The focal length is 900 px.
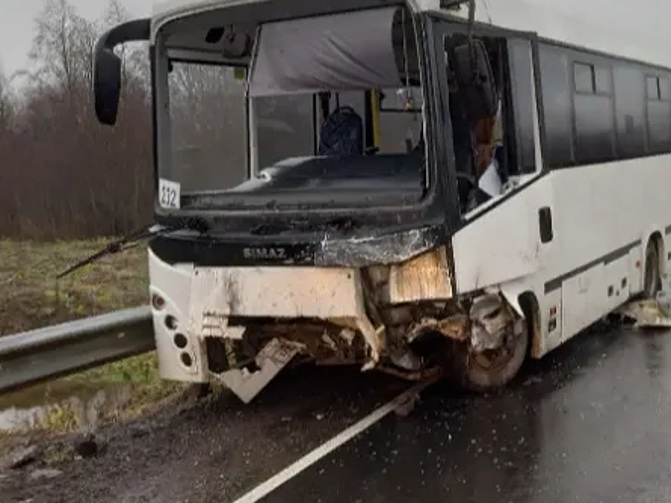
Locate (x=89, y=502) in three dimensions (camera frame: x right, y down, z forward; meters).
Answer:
(-1.34, 1.37, 5.12)

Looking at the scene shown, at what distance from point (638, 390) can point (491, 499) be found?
2.48 meters

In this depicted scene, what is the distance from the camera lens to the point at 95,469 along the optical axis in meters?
5.69

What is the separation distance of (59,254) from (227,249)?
20177 millimetres

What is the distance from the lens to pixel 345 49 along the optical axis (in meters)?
6.35

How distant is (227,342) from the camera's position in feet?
21.1

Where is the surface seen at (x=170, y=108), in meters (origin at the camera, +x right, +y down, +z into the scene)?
(-1.21, -1.06, 6.65)

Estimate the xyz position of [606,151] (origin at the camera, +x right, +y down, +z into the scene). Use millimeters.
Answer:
(2569, -943, 8392)

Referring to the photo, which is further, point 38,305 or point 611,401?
point 38,305

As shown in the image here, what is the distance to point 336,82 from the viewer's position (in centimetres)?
663

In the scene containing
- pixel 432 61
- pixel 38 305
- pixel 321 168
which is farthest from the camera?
pixel 38 305

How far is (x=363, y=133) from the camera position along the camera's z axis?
24.3 feet

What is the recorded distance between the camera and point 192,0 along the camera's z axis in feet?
20.8

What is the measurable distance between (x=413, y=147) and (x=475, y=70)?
2.33 feet

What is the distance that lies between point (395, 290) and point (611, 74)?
173 inches

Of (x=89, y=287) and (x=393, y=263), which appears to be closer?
(x=393, y=263)

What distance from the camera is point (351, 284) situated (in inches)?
224

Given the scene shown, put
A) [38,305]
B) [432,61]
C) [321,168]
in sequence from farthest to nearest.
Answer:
1. [38,305]
2. [321,168]
3. [432,61]

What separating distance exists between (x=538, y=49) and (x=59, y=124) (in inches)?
1785

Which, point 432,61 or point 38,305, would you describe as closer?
point 432,61

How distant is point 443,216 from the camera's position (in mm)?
5698

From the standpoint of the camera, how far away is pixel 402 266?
5.78 meters

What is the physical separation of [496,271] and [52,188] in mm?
43084
